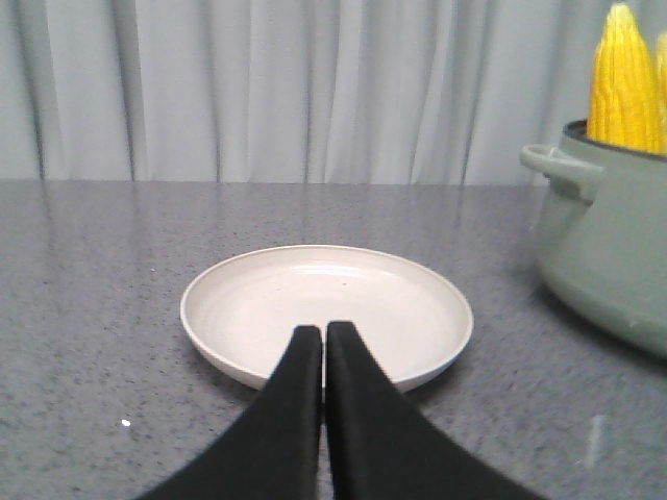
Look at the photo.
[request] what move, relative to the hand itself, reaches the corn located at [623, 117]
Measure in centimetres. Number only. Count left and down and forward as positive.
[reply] [-22.5, -0.7, +28.3]
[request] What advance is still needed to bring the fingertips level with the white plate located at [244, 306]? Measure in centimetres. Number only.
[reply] 23.5
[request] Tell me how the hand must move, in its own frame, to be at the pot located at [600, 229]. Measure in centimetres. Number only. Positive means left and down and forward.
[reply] [-18.9, +5.7, +22.1]
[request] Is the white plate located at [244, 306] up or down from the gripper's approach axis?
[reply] down
